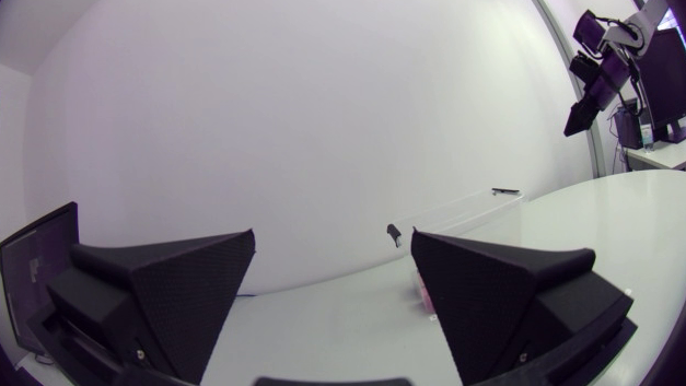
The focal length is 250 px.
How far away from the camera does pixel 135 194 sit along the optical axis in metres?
0.721

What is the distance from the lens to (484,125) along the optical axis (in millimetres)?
812

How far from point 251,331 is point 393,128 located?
2.415 feet

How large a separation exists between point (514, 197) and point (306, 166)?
1.934ft

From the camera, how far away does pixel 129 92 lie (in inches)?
26.57

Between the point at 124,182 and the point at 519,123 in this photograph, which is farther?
the point at 519,123

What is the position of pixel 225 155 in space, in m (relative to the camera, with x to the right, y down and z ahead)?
(-0.382, -0.117, 0.740)

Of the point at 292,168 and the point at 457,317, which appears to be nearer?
the point at 457,317

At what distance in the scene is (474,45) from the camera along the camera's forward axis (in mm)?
783

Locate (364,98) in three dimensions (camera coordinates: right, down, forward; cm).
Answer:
(7.3, -30.4, 76.3)

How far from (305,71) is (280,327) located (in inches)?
29.91

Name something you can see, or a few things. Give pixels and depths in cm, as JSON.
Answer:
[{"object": "container", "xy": [463, 213], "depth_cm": 56.7}]

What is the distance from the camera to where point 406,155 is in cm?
79.5

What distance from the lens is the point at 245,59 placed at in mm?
713

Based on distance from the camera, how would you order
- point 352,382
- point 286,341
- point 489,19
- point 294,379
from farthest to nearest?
point 489,19, point 286,341, point 294,379, point 352,382

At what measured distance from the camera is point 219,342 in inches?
18.98

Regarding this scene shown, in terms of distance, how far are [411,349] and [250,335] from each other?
1.278ft

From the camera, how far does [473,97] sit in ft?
2.625
